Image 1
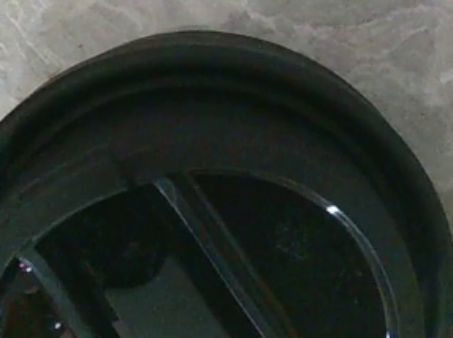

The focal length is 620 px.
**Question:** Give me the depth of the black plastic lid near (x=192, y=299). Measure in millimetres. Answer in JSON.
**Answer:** {"estimate_mm": 98}

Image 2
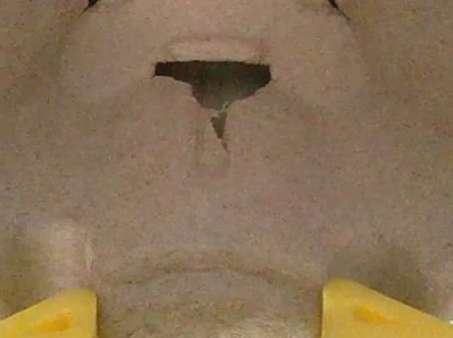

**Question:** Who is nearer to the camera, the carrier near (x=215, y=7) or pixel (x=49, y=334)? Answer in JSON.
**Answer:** {"estimate": "pixel (x=49, y=334)"}

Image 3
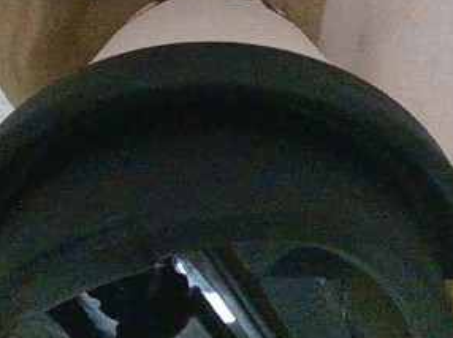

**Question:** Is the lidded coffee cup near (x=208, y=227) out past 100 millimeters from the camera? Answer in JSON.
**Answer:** {"estimate": false}

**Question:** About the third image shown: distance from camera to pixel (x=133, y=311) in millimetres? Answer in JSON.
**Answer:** {"estimate_mm": 77}

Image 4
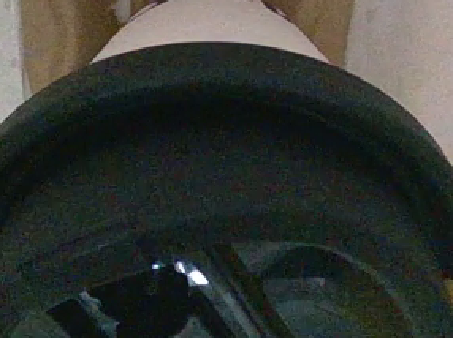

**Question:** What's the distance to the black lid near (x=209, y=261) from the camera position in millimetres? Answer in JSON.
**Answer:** {"estimate_mm": 74}

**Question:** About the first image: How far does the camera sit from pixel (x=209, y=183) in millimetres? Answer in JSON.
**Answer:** {"estimate_mm": 92}

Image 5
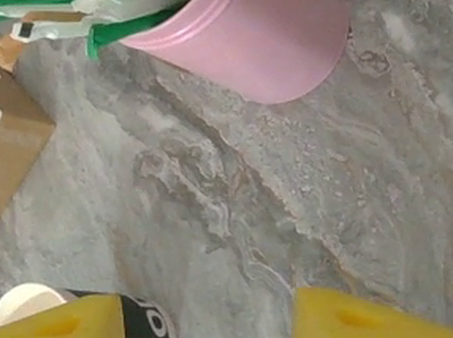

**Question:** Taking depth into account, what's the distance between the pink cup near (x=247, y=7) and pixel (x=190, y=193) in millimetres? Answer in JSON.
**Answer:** {"estimate_mm": 183}

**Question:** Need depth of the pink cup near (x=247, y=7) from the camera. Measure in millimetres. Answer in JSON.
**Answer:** {"estimate_mm": 314}

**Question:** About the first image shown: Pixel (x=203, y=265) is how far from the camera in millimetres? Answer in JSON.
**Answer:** {"estimate_mm": 96}

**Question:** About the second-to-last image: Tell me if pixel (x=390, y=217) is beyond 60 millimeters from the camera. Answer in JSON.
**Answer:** {"estimate": true}

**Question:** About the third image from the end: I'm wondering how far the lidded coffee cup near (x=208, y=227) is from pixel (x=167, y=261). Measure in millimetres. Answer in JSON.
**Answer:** {"estimate_mm": 7}

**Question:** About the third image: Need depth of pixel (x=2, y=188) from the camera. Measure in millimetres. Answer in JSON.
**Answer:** {"estimate_mm": 87}

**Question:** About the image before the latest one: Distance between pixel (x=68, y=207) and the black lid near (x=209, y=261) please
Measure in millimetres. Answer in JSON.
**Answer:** {"estimate_mm": 18}

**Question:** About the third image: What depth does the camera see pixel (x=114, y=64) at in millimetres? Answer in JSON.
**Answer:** {"estimate_mm": 82}

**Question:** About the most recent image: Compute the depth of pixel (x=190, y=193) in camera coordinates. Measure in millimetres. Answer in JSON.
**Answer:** {"estimate_mm": 462}

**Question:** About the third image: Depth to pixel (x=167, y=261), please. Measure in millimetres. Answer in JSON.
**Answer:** {"estimate_mm": 73}

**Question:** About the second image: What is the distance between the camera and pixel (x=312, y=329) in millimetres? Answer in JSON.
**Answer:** {"estimate_mm": 85}

